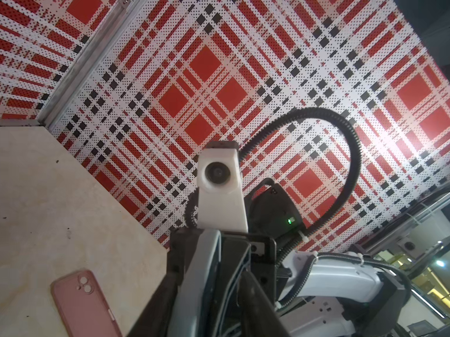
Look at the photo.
**Advance the TCP 89 mm along its approach direction: would it remain short of the phone? Return a boolean.**
true

**From the hand camera, give the phone's vertical offset from the gripper centerline.**
286 mm down

**Does the phone sit on the left-hand side of the gripper in this picture? Return a boolean.**
true

